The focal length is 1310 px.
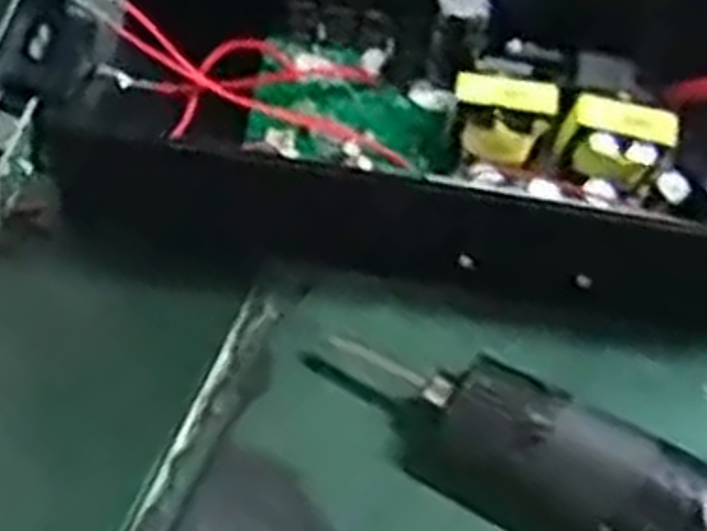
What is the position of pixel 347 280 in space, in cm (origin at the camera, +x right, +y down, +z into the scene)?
(-0.2, 0.5, 45.5)

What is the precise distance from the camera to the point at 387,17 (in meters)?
0.479

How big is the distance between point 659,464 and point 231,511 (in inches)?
5.19

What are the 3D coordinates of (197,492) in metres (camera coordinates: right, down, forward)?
(-0.049, 0.072, 0.414)

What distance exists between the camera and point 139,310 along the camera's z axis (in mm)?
456

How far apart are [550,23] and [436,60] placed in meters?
0.042

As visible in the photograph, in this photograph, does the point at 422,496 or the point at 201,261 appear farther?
the point at 201,261

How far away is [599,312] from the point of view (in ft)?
1.486

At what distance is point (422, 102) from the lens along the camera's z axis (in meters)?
0.480

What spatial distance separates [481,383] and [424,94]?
12.4 centimetres

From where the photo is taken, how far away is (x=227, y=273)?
461mm

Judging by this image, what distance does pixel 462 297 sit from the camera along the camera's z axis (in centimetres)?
45.0

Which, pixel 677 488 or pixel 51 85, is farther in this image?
pixel 51 85

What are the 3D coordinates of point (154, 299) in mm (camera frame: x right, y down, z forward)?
(-70, 12, 457)

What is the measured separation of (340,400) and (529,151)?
0.106 m

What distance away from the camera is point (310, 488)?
0.419m

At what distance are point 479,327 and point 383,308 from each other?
0.033 meters

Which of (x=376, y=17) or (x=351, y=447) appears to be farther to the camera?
(x=376, y=17)

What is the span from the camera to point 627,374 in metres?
0.449

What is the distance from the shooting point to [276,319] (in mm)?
449

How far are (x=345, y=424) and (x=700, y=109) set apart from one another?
0.540 feet
